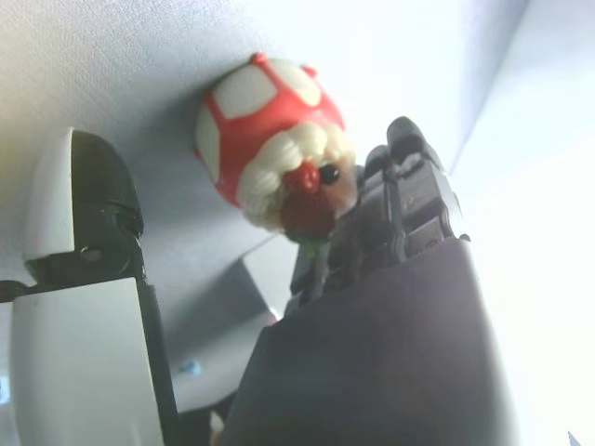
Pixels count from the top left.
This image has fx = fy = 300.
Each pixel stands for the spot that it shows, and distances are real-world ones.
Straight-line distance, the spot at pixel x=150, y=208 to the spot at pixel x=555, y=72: 28.8 cm.
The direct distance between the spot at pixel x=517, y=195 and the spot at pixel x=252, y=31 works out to 32.2 cm.
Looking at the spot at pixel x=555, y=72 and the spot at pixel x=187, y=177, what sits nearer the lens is the spot at pixel x=187, y=177.
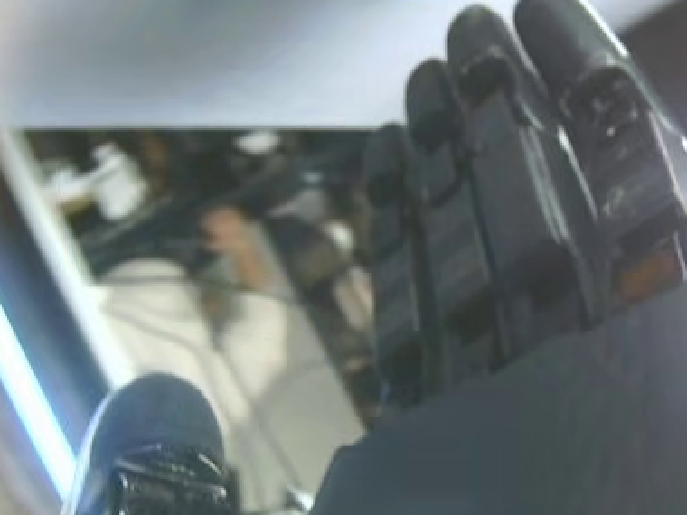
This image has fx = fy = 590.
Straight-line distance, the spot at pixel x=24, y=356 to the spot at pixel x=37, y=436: 6.6 cm.
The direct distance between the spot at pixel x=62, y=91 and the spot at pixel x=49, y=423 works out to 29.7 cm.
